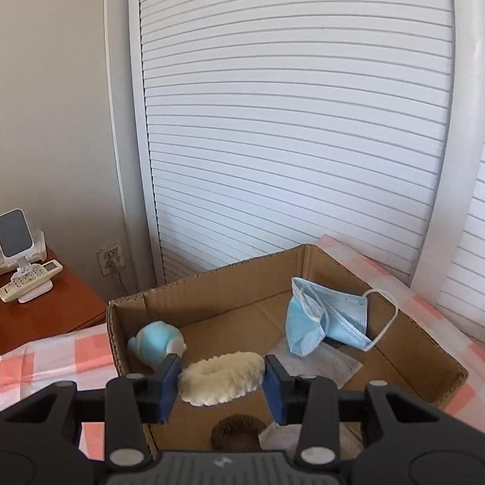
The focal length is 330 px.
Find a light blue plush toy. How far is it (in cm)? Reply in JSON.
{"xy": [156, 341], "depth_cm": 29.2}
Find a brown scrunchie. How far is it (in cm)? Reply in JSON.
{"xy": [239, 432], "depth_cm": 24.1}
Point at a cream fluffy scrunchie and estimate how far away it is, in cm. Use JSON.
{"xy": [222, 382], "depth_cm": 13.0}
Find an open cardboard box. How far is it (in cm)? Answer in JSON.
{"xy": [217, 271], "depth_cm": 35.4}
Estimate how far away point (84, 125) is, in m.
0.721
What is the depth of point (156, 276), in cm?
110.5
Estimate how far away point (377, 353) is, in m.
0.311
